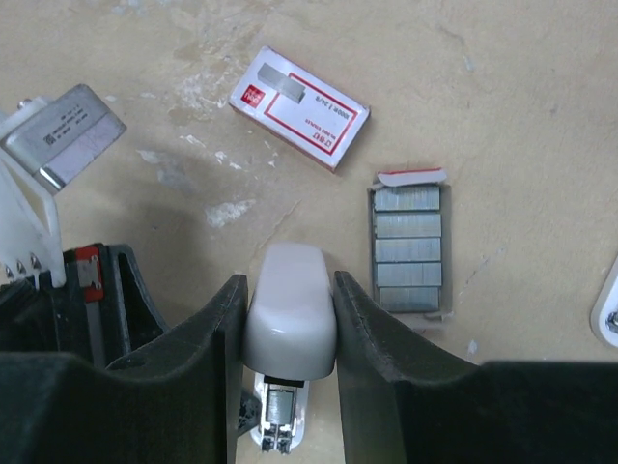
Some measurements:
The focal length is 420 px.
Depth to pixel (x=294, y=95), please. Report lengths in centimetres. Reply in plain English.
Pixel (x=294, y=95) lies at roughly 22.3 centimetres from the camera.
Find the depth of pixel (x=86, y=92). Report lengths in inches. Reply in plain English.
Relative to the camera, pixel (x=86, y=92) sits at a depth of 5.9 inches.
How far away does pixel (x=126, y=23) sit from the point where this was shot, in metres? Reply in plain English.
Pixel (x=126, y=23) sits 0.245 metres from the camera.
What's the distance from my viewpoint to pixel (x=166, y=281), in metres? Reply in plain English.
Pixel (x=166, y=281) lies at roughly 0.238 metres from the camera.
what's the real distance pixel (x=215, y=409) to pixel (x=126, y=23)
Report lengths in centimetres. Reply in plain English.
As the crow flies, pixel (x=215, y=409) to pixel (x=126, y=23) is 24.3 centimetres.
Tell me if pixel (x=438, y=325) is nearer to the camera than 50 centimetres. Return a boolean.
true
